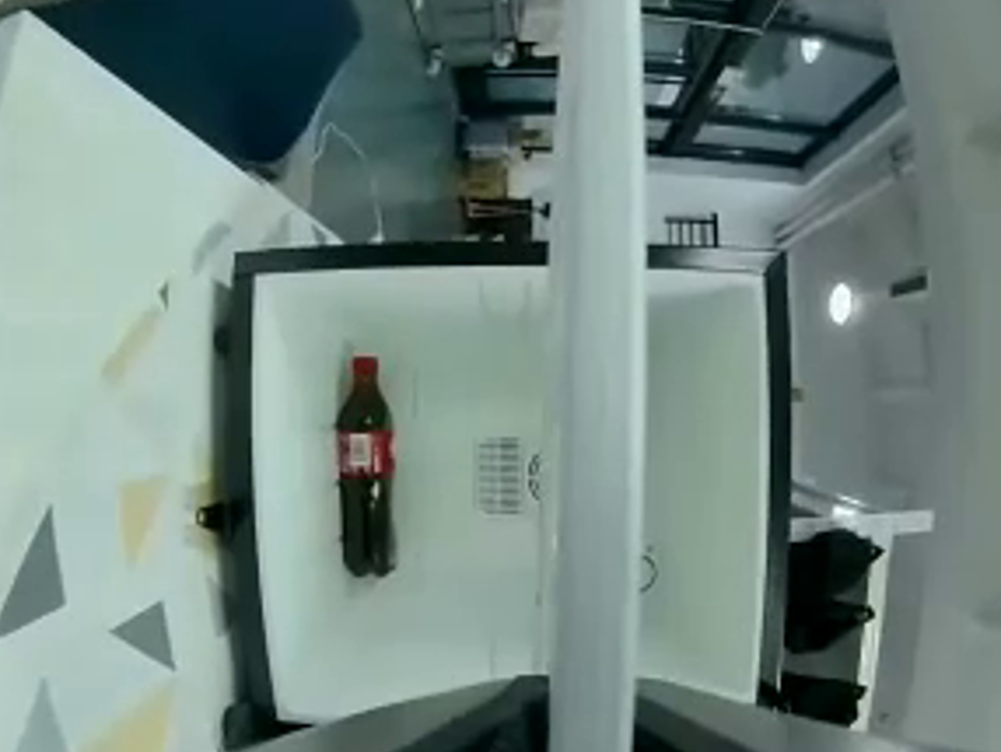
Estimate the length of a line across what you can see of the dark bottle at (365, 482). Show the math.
Physical span ≈ 23.3 cm
Opposite edges: (365, 358), (365, 575)
Span in the image = 575 - 358 = 217 px
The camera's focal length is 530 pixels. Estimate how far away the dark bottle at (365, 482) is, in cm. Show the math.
Distance = focal length * physical span / span in the image = 530 * 23.3 / 217 = 56.9 cm
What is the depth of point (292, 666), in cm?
40.2
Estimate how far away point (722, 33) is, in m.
3.572
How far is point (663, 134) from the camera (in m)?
5.073
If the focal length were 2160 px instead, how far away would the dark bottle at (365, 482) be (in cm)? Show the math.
Distance = focal length * physical span / span in the image = 2160 * 23.3 / 217 = 231.9 cm
